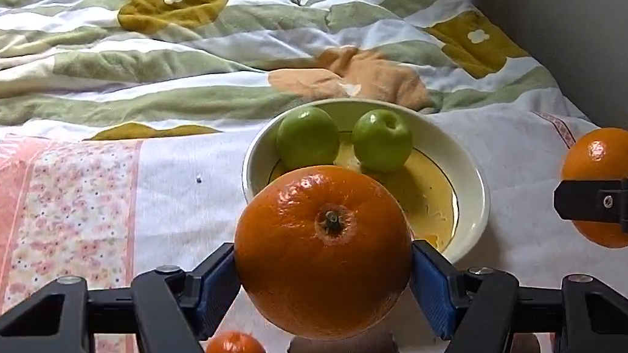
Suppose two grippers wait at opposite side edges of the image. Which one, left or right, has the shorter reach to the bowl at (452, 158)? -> Right.
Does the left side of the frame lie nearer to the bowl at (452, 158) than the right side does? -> No.
